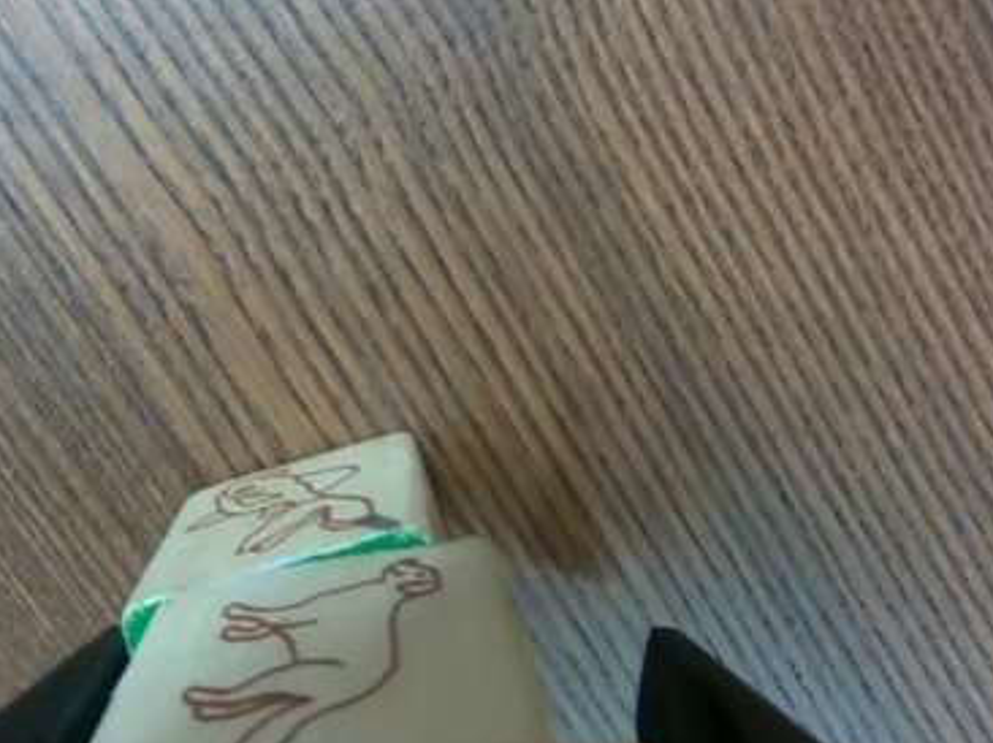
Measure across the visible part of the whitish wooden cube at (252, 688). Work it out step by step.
Physical size ≈ 3.5 cm
Edges: (104, 714), (526, 640)
Size in the image = √((526 - 104)² + (714 - 640)²) = 428 px
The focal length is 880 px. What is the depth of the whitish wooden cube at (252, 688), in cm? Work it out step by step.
Depth = focal length · physical size / size in the image = 880 · 3.5 / 428 = 7.2 cm
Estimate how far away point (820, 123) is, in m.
0.098
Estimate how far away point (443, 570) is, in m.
0.083
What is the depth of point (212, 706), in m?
0.069
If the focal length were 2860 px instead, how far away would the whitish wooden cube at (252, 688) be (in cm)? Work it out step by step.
Depth = focal length · physical size / size in the image = 2860 · 3.5 / 428 = 23.4 cm
